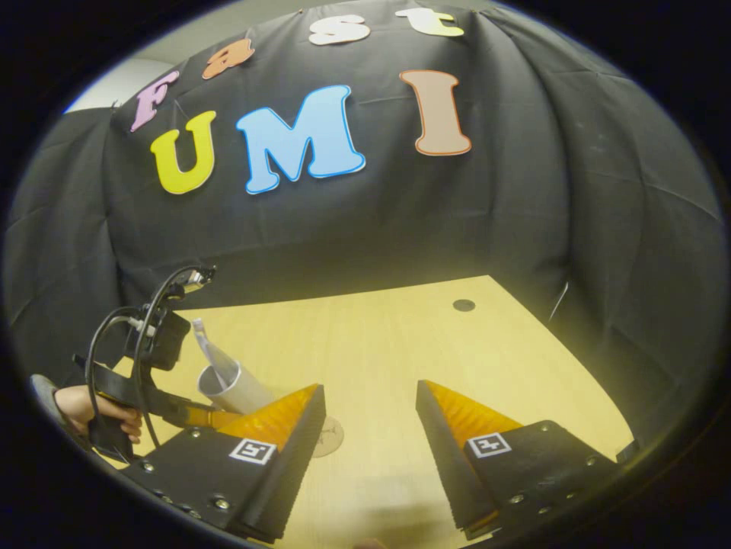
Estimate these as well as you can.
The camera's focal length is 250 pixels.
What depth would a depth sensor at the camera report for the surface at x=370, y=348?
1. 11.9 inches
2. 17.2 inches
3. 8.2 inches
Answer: 2.
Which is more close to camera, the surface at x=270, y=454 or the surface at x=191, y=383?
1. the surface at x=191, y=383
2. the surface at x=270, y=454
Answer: 2.
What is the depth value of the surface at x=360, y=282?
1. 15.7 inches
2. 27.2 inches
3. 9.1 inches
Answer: 2.
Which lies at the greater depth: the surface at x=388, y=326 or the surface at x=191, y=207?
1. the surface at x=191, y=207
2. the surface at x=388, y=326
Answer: 1.
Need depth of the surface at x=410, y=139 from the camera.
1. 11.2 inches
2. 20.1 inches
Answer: 2.
